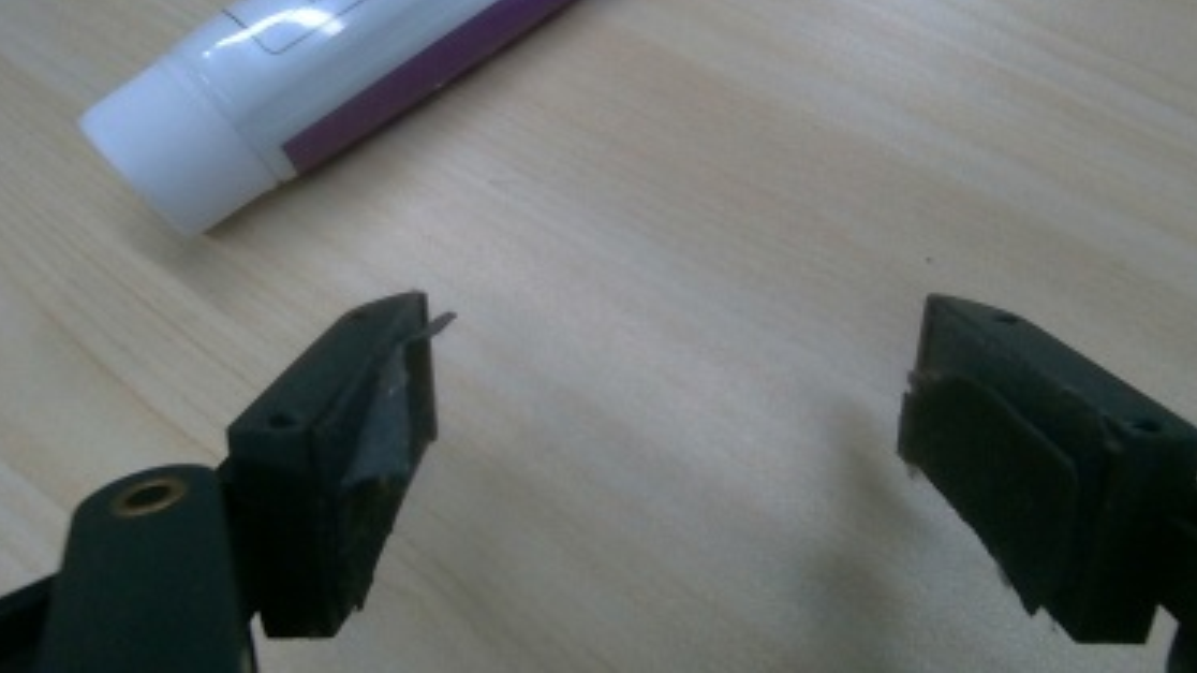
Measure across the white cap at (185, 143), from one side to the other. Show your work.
Real span ≈ 1.9 cm
Opposite edges: (136, 187), (221, 113)
Span in pixels = √((221 - 136)² + (187 - 113)²) = 113 px
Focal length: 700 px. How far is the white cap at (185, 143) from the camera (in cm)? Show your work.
Distance from the camera = focal length × real span / span in pixels = 700 × 1.9 / 113 = 11.8 cm
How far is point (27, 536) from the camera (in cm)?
11.7
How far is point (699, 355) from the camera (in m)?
0.126
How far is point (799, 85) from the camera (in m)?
0.150
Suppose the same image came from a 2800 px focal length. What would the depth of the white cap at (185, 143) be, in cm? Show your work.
Distance from the camera = focal length × real span / span in pixels = 2800 × 1.9 / 113 = 47.1 cm
